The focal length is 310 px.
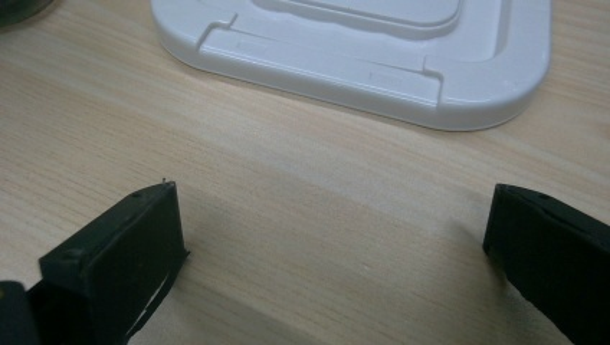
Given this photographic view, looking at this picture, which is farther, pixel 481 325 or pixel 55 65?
pixel 55 65

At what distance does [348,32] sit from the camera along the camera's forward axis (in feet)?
0.432

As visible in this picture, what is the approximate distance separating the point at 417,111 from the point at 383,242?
49 mm

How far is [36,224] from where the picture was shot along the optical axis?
0.101 meters

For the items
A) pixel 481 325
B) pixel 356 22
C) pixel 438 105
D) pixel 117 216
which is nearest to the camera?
pixel 117 216

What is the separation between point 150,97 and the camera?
12.5 centimetres

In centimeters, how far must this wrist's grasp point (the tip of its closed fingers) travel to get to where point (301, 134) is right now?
2.3

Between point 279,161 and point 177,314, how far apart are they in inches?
2.23

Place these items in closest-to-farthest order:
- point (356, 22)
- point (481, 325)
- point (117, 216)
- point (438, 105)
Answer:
1. point (117, 216)
2. point (481, 325)
3. point (438, 105)
4. point (356, 22)

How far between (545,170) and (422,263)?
0.191 ft

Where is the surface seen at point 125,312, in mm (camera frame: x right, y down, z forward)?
(-35, 27, 61)

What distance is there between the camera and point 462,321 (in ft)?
0.285

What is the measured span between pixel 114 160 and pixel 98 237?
65mm

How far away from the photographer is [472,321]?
8.7cm

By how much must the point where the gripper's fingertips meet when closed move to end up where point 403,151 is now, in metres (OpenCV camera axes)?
(0.027, -0.014, 0.000)

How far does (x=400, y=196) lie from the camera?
0.343ft

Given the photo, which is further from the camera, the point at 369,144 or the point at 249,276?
the point at 369,144

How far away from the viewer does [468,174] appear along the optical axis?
108 millimetres

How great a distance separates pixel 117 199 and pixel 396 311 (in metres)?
0.095

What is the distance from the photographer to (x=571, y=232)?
0.059m

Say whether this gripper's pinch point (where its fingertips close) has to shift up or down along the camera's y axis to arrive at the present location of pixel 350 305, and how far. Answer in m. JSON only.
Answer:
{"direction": "down", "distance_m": 0.032}

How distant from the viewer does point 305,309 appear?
0.089m

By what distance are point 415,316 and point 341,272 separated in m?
0.023

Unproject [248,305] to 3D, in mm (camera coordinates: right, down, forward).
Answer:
(-16, 38, 89)

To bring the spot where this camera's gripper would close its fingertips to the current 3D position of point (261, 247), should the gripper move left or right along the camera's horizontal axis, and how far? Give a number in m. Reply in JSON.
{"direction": "left", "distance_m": 0.022}

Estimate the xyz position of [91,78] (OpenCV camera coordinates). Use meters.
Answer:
(-0.089, -0.039, 0.130)
